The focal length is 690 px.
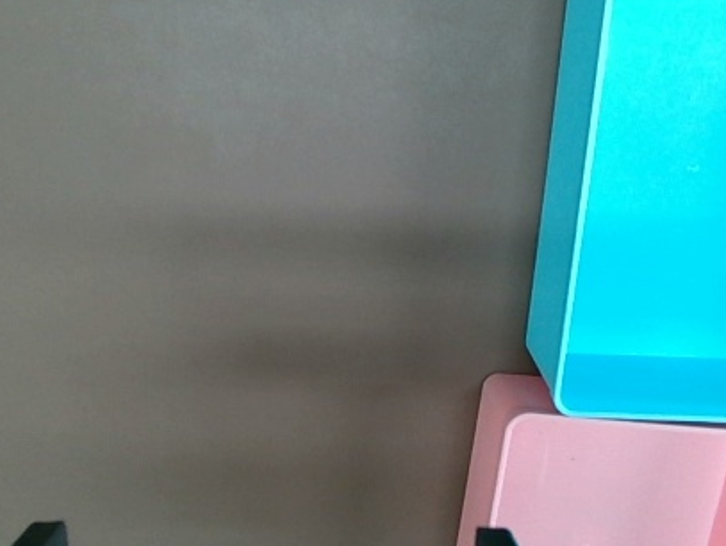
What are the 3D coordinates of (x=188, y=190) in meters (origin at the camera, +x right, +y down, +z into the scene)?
(-0.133, -0.062, 0.517)

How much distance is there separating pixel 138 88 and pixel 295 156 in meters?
0.124

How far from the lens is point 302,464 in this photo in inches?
22.58

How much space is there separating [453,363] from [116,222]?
28.8 centimetres

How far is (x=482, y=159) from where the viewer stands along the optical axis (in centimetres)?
52.8

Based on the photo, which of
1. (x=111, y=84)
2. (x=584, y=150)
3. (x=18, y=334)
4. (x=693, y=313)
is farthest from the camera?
(x=693, y=313)

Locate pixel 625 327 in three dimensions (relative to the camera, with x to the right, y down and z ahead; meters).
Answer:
(0.210, 0.044, 0.566)

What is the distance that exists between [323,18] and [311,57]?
28mm

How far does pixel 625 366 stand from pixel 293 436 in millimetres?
270

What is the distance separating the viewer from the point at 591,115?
0.432 meters

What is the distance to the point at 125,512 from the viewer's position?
573 millimetres

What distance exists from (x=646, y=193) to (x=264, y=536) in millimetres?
420

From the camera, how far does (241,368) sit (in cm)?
55.1

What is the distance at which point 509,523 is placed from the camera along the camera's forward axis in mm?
593

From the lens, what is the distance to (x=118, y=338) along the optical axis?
1.767 feet

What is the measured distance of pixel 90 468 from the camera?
562mm

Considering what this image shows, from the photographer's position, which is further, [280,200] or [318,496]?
[318,496]

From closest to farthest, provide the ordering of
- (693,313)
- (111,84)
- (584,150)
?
1. (584,150)
2. (111,84)
3. (693,313)

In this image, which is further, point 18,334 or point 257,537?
point 257,537

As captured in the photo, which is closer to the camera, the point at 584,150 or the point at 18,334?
the point at 584,150

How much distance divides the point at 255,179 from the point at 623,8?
0.293m

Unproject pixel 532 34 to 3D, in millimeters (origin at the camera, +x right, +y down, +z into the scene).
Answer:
(122, -172, 510)

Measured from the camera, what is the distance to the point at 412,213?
0.533m
